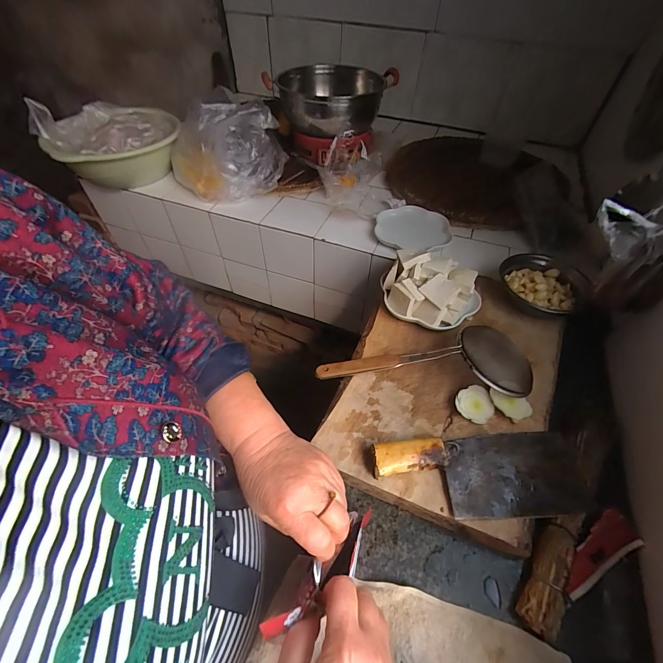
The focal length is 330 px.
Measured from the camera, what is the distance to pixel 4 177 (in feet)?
0.723

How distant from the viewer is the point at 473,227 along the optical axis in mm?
884

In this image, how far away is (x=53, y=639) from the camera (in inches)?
5.90

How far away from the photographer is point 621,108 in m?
1.130

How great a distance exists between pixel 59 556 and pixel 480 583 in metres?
0.448

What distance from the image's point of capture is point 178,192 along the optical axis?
92.1cm

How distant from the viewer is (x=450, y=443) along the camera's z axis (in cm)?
46.1

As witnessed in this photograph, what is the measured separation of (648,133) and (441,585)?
3.543 ft

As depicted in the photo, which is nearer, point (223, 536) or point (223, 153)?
point (223, 536)

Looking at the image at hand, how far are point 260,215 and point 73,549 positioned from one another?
2.662 ft

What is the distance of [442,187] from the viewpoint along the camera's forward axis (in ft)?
3.296

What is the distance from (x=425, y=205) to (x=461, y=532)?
0.761m

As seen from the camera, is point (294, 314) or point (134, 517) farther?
point (294, 314)

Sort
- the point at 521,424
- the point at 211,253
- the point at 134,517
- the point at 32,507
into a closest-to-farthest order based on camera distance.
the point at 32,507 → the point at 134,517 → the point at 521,424 → the point at 211,253

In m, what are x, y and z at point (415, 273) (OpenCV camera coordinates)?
(0.158, -0.109, 0.625)

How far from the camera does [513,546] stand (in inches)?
15.82

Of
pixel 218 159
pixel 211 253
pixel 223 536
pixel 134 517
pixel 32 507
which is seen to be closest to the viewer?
pixel 32 507

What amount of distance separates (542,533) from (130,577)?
1.544 ft

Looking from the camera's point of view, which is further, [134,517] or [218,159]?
[218,159]

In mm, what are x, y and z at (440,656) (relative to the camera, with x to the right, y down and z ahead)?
(119, 354, 363)

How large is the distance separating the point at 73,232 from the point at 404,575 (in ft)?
1.632

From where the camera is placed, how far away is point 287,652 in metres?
0.234

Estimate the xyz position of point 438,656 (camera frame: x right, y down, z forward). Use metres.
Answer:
(0.116, 0.354, 0.363)
